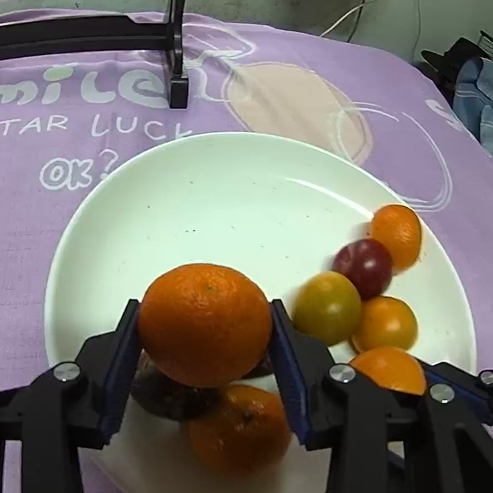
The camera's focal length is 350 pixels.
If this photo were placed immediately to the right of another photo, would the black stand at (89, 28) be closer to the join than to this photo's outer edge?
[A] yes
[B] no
A
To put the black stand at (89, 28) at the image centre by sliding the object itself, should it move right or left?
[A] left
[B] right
B
